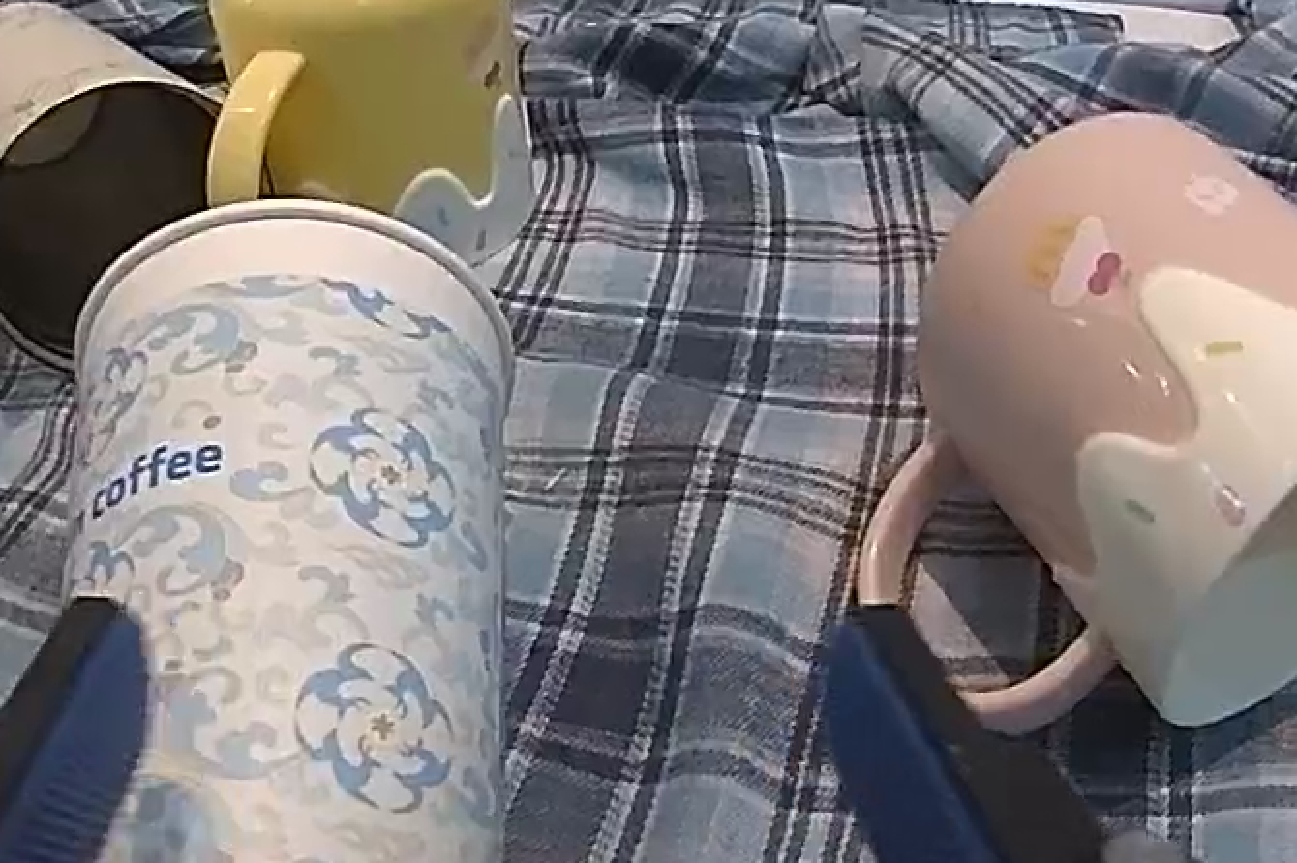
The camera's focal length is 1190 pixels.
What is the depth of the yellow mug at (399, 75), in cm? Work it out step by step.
Physical size ≈ 7.8 cm
Opposite edges: (226, 73), (516, 77)
Size in the image = √((516 − 226)² + (77 − 73)²) = 290 px
Distance = focal length × physical size ÷ size in the image = 1190 × 7.8 ÷ 290 = 32.0 cm
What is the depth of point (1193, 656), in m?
0.155
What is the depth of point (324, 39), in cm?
29.3
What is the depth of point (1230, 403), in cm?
14.8
